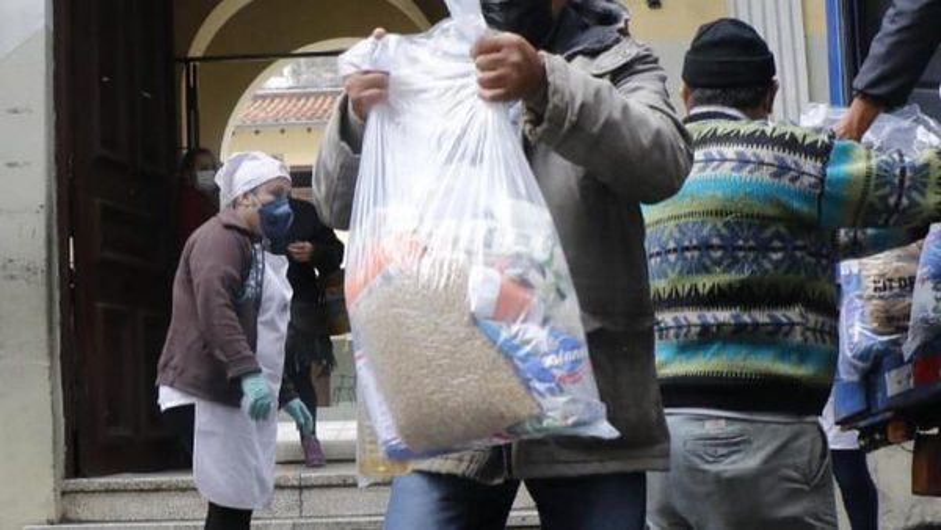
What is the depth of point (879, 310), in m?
4.016
